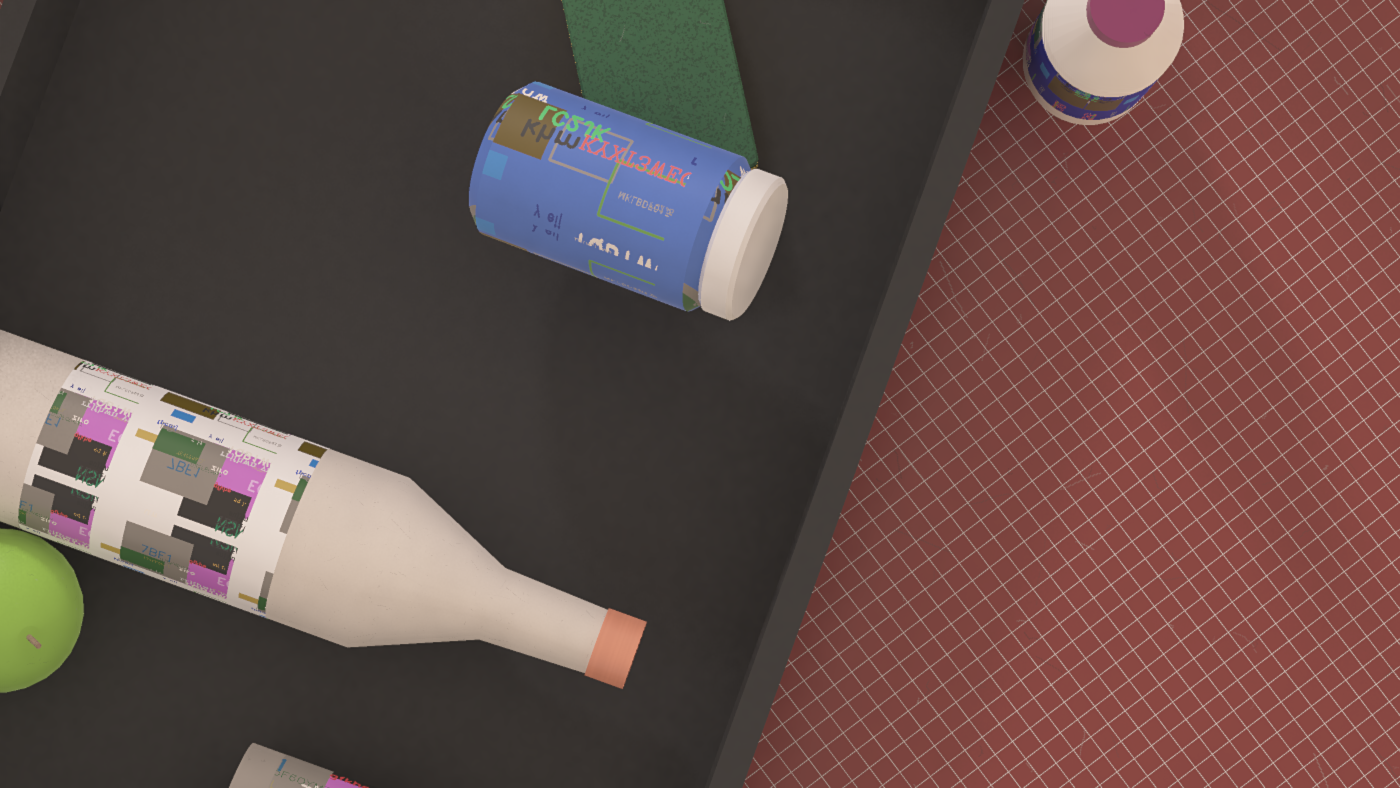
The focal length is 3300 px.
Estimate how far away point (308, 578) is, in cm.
135.6
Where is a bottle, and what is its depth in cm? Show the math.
Position in the image: (267, 520)
Endpoints: (272, 619), (333, 450)
Size in the image = sqrt((333 - 272)^2 + (619 - 450)^2) = 180 px
Physical size ≈ 7.4 cm
Depth = focal length * physical size / size in the image = 3300 * 7.4 / 180 = 135.7 cm
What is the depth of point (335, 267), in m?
1.44
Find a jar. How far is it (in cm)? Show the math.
Position in the image: (626, 201)
Endpoints: (480, 146), (772, 255)
Size in the image = sqrt((772 - 480)^2 + (255 - 146)^2) = 312 px
Physical size ≈ 12.9 cm
Depth = focal length * physical size / size in the image = 3300 * 12.9 / 312 = 136.4 cm
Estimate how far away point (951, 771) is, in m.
1.43
